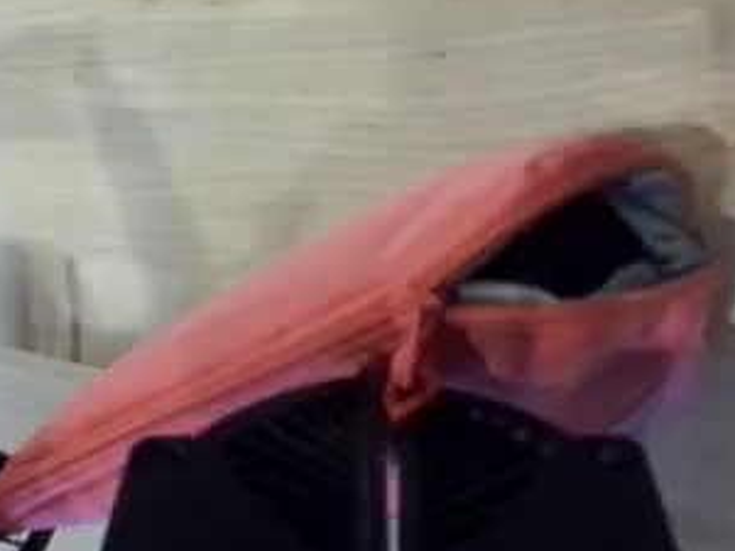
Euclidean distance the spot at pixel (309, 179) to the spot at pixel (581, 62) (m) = 0.100
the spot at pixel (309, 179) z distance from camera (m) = 0.308
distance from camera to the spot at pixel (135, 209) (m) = 0.352
